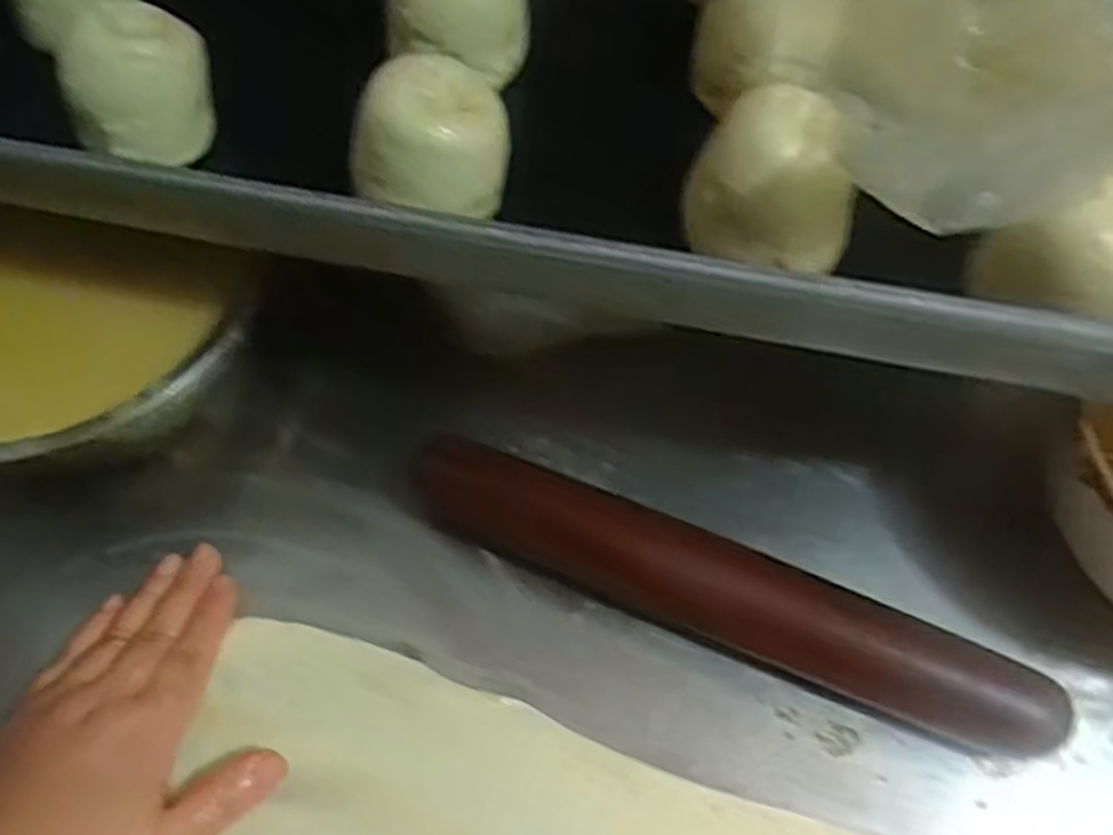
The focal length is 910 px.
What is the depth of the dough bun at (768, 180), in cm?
32.8
